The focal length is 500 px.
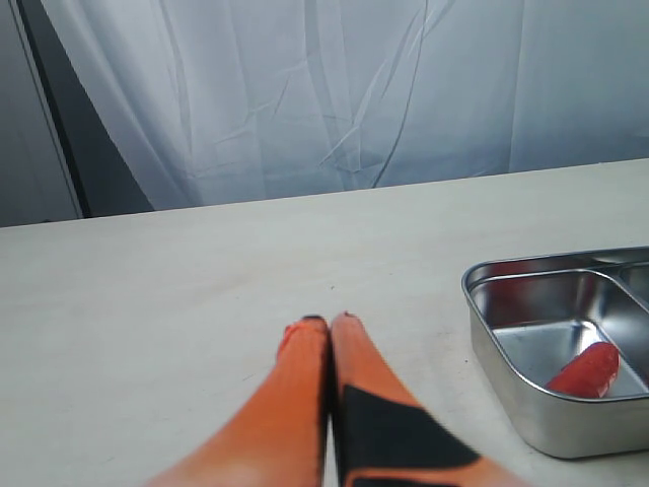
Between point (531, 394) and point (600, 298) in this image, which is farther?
point (600, 298)

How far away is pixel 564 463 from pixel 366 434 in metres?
0.313

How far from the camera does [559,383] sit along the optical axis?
34.3 cm

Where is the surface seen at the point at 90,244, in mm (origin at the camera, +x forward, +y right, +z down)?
(625, -289, 28)

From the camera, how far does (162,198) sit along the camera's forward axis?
2.701 feet

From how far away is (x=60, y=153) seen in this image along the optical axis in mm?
954

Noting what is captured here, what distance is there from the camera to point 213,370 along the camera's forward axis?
411 millimetres

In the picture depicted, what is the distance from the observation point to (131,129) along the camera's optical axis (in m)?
0.770

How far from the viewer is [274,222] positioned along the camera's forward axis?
64.2 cm

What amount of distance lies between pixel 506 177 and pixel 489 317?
1.182 feet

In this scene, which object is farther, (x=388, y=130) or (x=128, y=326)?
(x=388, y=130)

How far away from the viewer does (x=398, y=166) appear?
80.6 centimetres

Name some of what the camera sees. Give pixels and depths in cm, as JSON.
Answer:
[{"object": "steel lunch box", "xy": [588, 432], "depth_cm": 29.7}]

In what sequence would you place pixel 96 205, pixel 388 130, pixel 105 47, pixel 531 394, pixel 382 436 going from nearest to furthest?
pixel 382 436 → pixel 531 394 → pixel 105 47 → pixel 388 130 → pixel 96 205

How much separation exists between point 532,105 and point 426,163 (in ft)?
0.603

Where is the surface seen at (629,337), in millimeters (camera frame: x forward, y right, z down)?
(384, 233, 88)

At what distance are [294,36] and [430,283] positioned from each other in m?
0.409

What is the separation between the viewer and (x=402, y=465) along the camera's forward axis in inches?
2.45
